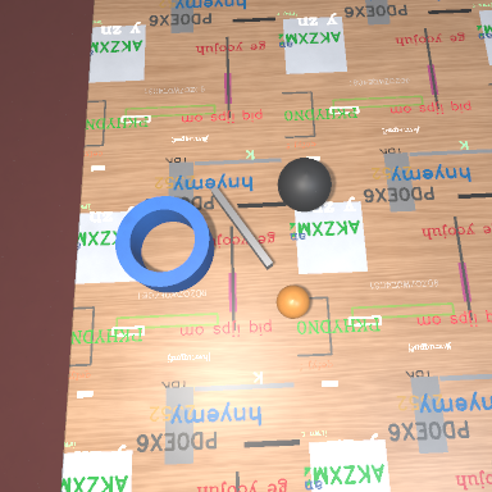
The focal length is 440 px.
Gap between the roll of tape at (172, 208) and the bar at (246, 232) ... 1.1 inches
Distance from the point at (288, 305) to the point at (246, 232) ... 4.2 inches
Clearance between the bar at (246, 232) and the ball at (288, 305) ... 1.3 inches
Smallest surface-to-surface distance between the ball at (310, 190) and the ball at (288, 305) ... 3.6 inches
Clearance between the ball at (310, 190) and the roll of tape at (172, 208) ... 3.8 inches
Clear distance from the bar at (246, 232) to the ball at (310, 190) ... 2.2 inches
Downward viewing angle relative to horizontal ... 75 deg
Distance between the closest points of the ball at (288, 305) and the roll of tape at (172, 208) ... 3.7 inches
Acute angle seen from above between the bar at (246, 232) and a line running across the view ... 55 deg
